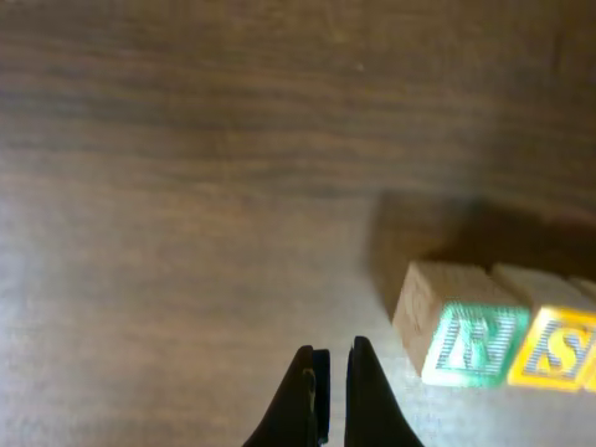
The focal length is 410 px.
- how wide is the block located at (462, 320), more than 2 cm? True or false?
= True
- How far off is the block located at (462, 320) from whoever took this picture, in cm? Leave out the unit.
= 12.3
